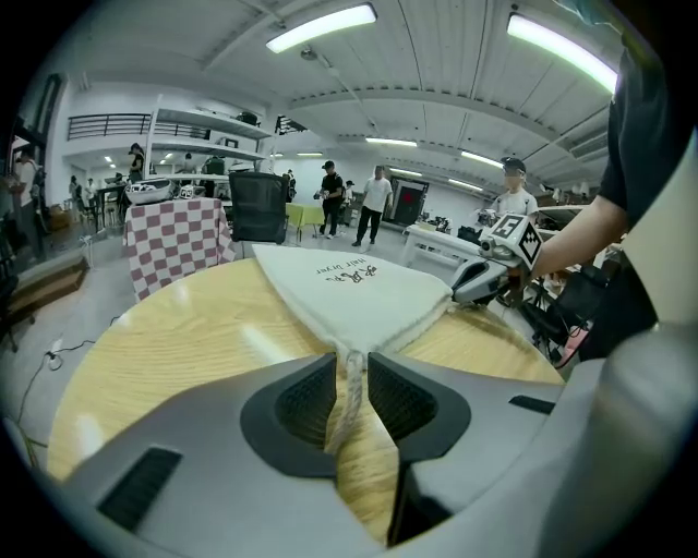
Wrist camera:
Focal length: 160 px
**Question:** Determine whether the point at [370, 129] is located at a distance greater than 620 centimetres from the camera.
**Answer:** Nope.

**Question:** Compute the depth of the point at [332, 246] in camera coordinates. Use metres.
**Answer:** 3.179 metres.

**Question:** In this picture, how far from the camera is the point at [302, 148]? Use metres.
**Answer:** 4.993 metres.

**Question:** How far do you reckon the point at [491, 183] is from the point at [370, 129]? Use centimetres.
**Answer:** 444.4 centimetres.

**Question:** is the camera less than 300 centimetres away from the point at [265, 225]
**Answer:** Yep.

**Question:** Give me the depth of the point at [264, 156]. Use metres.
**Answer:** 2.338 metres.

